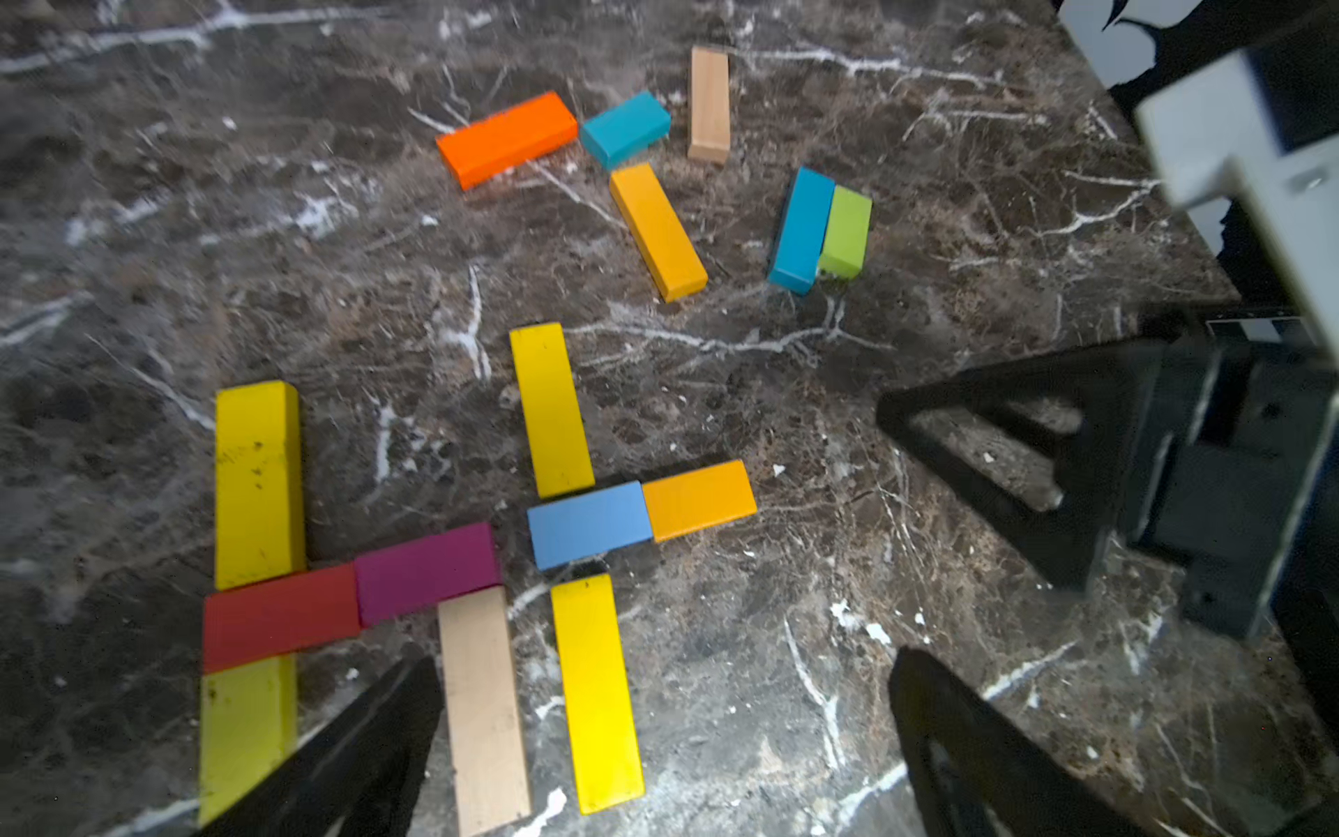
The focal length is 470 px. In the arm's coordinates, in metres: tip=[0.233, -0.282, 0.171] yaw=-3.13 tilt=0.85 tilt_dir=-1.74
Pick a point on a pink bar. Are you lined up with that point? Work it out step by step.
Pink bar: at (415, 573)
Spot straight below the gripper: (601, 627)
Error right in the image ~ -0.088 m
Error up in the image ~ 0.023 m
Image right, in the arm's axes = (cos(yaw), sin(yaw)) = (cos(-3.13), sin(-3.13)) = (-1.000, -0.012)
Image up, in the arm's axes = (-sin(yaw), cos(yaw)) = (0.012, -1.000)
Move = error right * image right + error up * image up = -0.088 * (-1.000, -0.012) + 0.023 * (0.012, -1.000) = (0.088, -0.022) m
Goal = tip + move = (0.233, -0.282) + (0.088, -0.022) = (0.321, -0.304) m
Length of the move = sqrt(0.088**2 + (-0.022)**2) = 0.091 m
Lined up (within 0.02 m)? 0.091 >= 0.02, so no
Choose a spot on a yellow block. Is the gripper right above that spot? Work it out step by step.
Yellow block: at (607, 757)
Spot straight below the gripper: (601, 627)
Error right in the image ~ 0.004 m
Error up in the image ~ -0.051 m
Image right, in the arm's axes = (cos(yaw), sin(yaw)) = (cos(-3.13), sin(-3.13)) = (-1.000, -0.012)
Image up, in the arm's axes = (-sin(yaw), cos(yaw)) = (0.012, -1.000)
Move = error right * image right + error up * image up = 0.004 * (-1.000, -0.012) + (-0.051) * (0.012, -1.000) = (-0.005, 0.051) m
Goal = tip + move = (0.233, -0.282) + (-0.005, 0.051) = (0.228, -0.231) m
Length of the move = sqrt((-0.005)**2 + 0.051**2) = 0.051 m
Lined up (within 0.02 m)? 0.051 >= 0.02, so no
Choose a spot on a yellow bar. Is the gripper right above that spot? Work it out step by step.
Yellow bar: at (694, 501)
Spot straight below the gripper: (601, 627)
Error right in the image ~ 0.049 m
Error up in the image ~ 0.058 m
Image right, in the arm's axes = (cos(yaw), sin(yaw)) = (cos(-3.13), sin(-3.13)) = (-1.000, -0.012)
Image up, in the arm's axes = (-sin(yaw), cos(yaw)) = (0.012, -1.000)
Move = error right * image right + error up * image up = 0.049 * (-1.000, -0.012) + 0.058 * (0.012, -1.000) = (-0.048, -0.059) m
Goal = tip + move = (0.233, -0.282) + (-0.048, -0.059) = (0.185, -0.341) m
Length of the move = sqrt((-0.048)**2 + (-0.059)**2) = 0.076 m
Lined up (within 0.02 m)? 0.076 >= 0.02, so no
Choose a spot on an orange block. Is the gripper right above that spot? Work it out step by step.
Orange block: at (532, 129)
Spot straight below the gripper: (601, 627)
Error right in the image ~ -0.057 m
Error up in the image ~ 0.287 m
Image right, in the arm's axes = (cos(yaw), sin(yaw)) = (cos(-3.13), sin(-3.13)) = (-1.000, -0.012)
Image up, in the arm's axes = (-sin(yaw), cos(yaw)) = (0.012, -1.000)
Move = error right * image right + error up * image up = -0.057 * (-1.000, -0.012) + 0.287 * (0.012, -1.000) = (0.060, -0.286) m
Goal = tip + move = (0.233, -0.282) + (0.060, -0.286) = (0.293, -0.568) m
Length of the move = sqrt(0.060**2 + (-0.286)**2) = 0.292 m
Lined up (within 0.02 m)? 0.292 >= 0.02, so no
